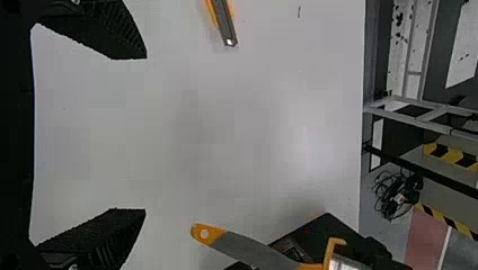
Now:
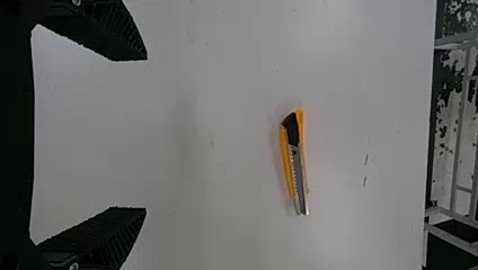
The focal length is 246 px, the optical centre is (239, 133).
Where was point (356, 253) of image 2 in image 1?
[298, 95]
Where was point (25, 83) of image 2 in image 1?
on the gripper
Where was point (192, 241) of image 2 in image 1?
[108, 81]
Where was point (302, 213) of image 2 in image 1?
[231, 43]
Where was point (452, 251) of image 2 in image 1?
[402, 134]
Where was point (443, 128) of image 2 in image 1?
[400, 16]
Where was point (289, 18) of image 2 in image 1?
out of view
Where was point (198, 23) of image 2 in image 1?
out of view
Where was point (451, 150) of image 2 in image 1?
[406, 38]
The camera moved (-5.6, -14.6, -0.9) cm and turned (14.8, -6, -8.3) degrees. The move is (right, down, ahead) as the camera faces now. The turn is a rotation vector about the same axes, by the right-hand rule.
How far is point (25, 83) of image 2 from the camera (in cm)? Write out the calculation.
Match in image 1: it moves with the camera, so can't triangulate
Depth ~ 8.1 cm
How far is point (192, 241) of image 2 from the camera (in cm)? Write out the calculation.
Match in image 1: (108, 81)
Lens distortion: small
Without the rotation = (108, 81) rotated by (-14.8, 6, 8.3) degrees = (146, 131)
Shift in y = 131 - 241 = -110 px
Pixels from centre = 131 - 133 = -2 px
Depth = (focal length * move down - pixels from centre * move ahead) / shift = (246 * (-14.6) - (-2) * (-0.9)) / (-110) = (-3591.6 - 1.8) / (-110) = -3593.4 / (-110) = 32.7 cm
